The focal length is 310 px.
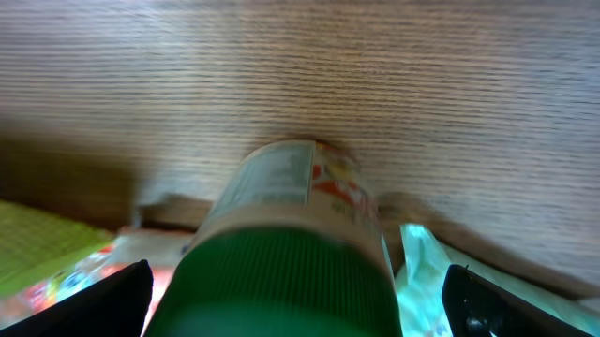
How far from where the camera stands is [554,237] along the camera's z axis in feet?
0.467

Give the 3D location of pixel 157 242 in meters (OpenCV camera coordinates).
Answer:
(-0.069, 0.037, 0.149)

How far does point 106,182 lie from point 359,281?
141 millimetres

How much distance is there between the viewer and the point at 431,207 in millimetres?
142

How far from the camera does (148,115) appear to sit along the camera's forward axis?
13.6 centimetres

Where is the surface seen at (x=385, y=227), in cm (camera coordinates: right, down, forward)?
(4.4, 3.0, 15.0)

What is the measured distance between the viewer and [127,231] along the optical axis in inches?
6.08

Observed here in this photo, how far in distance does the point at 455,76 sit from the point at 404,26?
2.8 cm

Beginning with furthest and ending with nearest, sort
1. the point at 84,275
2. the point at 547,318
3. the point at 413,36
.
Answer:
the point at 84,275 > the point at 413,36 > the point at 547,318

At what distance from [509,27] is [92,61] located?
16.3 cm

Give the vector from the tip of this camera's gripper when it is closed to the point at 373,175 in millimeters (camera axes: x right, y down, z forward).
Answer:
(35, -31, 43)

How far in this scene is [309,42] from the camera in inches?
4.55

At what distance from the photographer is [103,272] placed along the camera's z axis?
0.449ft

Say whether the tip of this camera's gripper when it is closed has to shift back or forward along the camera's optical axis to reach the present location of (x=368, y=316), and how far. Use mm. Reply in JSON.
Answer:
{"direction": "back", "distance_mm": 31}

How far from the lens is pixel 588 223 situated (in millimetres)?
137

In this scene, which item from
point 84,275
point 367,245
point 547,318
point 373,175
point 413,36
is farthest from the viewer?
point 84,275

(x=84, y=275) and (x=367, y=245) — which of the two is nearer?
(x=367, y=245)

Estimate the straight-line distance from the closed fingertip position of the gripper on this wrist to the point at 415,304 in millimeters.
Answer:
71

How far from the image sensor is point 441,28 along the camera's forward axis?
0.109m

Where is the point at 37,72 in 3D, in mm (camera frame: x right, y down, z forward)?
(-114, -42, 132)

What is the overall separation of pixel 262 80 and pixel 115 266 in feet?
0.350

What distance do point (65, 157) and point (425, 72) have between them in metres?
0.171

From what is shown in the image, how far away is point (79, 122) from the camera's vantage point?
0.141 m

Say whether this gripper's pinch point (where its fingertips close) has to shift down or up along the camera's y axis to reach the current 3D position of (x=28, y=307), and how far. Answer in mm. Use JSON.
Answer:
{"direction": "down", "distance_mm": 40}

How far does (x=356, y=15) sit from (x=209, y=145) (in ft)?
0.269

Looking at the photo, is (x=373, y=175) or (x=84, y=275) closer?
(x=373, y=175)

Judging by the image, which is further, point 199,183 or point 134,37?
point 199,183
